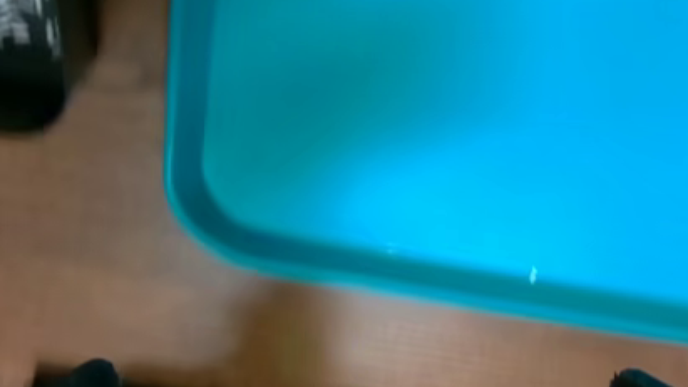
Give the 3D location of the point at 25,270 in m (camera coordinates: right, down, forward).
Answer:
(-0.171, 0.042, 0.298)

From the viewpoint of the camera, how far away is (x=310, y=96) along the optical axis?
0.798ft

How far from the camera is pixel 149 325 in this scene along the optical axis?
317 millimetres

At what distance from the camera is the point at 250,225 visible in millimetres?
277

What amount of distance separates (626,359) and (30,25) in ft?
1.19

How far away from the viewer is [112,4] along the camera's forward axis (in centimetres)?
22.8

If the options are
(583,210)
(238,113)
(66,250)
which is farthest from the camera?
(66,250)

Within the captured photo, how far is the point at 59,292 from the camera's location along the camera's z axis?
1.000 feet

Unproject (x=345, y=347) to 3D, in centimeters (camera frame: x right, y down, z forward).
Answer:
(0.1, 9.2, 32.3)

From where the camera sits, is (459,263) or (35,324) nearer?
(459,263)

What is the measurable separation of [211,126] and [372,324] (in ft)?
0.47

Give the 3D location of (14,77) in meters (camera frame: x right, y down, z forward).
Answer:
(-0.142, -0.050, 0.240)

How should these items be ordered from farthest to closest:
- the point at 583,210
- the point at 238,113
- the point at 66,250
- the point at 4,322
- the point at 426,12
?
the point at 4,322 → the point at 66,250 → the point at 583,210 → the point at 238,113 → the point at 426,12

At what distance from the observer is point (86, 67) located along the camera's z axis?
0.23 m

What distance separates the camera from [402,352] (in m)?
0.32

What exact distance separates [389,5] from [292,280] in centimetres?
15.2

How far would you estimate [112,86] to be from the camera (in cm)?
24.6

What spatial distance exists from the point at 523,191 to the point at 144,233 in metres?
0.19

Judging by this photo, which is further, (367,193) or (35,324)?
(35,324)

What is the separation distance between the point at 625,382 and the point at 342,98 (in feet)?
0.59

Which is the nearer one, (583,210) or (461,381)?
(583,210)

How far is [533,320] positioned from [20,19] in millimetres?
295

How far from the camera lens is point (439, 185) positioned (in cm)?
26.5
